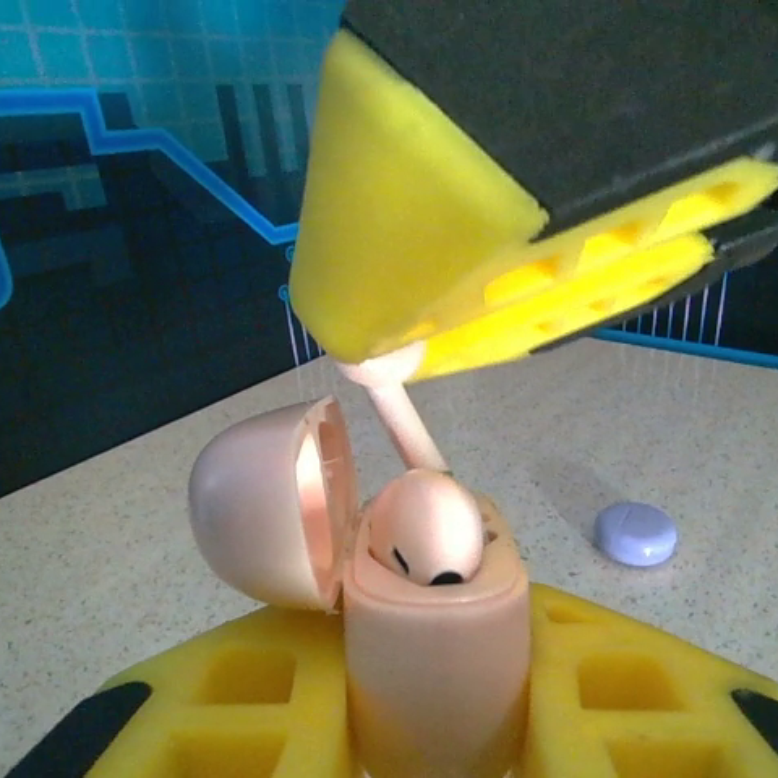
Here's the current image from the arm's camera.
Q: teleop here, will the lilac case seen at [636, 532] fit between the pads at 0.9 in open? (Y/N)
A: N
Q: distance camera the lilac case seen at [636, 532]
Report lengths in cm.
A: 38.0
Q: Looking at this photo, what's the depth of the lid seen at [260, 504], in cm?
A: 6.3
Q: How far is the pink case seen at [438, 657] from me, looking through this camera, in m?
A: 0.058
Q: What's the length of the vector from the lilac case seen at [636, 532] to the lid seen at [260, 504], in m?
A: 0.356
